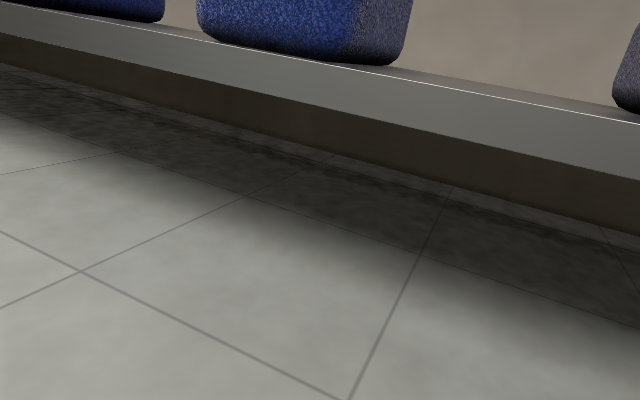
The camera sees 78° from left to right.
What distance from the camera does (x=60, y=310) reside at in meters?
0.711

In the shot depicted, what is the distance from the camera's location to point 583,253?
53.24 inches

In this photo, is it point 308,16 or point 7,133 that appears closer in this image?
point 308,16

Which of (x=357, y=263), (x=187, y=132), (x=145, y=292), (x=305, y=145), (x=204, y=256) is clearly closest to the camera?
(x=145, y=292)

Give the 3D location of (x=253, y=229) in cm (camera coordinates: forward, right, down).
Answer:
(112.4, -18.8, 8.3)

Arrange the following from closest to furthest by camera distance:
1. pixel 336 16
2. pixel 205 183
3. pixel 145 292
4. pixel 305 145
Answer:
pixel 336 16, pixel 145 292, pixel 205 183, pixel 305 145

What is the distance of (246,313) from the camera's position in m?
0.784

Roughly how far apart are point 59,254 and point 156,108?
5.608 feet

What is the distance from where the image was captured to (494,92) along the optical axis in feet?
2.525

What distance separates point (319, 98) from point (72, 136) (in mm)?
1337

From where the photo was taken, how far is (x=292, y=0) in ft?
2.458

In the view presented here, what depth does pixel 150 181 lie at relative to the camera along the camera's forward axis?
4.351 feet

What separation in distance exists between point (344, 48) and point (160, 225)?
0.661 m

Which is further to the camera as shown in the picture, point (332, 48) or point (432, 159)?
point (432, 159)

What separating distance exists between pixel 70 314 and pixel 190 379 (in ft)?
0.879

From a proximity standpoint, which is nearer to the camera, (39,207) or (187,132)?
(39,207)

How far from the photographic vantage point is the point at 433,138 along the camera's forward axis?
72.36 inches

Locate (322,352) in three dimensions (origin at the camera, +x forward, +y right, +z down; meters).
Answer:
(0.719, 0.005, 0.276)

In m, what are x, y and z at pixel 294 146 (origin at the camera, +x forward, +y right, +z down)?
(2.071, -0.133, -0.279)

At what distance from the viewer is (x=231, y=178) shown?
147.7cm

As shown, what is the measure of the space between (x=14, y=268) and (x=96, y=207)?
1.046 ft

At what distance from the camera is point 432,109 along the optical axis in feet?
2.262

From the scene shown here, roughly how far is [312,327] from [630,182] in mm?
1511
